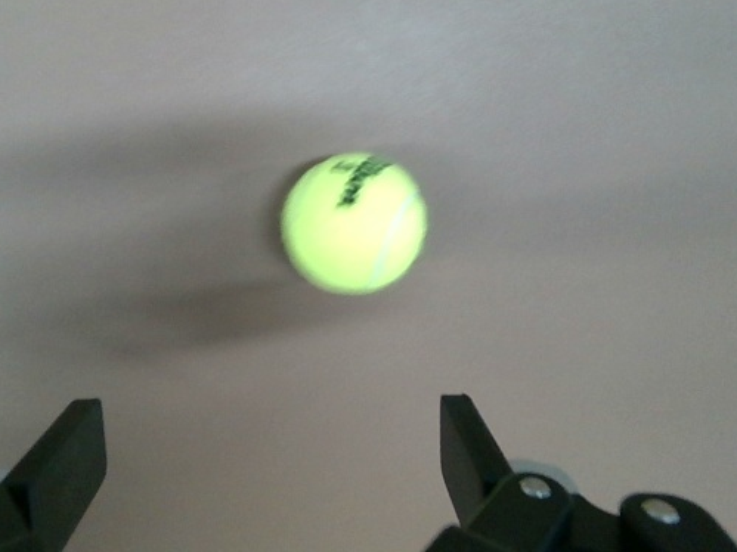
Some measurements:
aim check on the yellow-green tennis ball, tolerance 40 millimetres No.
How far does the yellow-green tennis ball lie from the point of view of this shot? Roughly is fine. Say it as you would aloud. Two hundred sixty millimetres.
